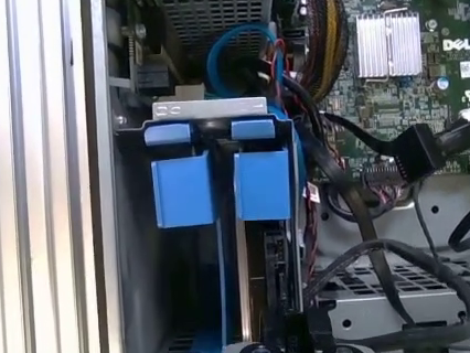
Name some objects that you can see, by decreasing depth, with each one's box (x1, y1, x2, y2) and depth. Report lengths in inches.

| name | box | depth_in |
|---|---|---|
| black cable | [322, 183, 396, 223] | 12.0 |
| black cable | [322, 113, 394, 157] | 11.9 |
| silver heat sink | [356, 11, 423, 79] | 11.7 |
| blue cable | [206, 23, 284, 98] | 9.1 |
| black cable | [296, 124, 414, 324] | 8.1 |
| blue plastic drive bracket | [234, 149, 292, 221] | 6.6 |
| blue plastic drive bracket | [151, 152, 216, 228] | 6.6 |
| black cable connector | [393, 124, 446, 183] | 4.8 |

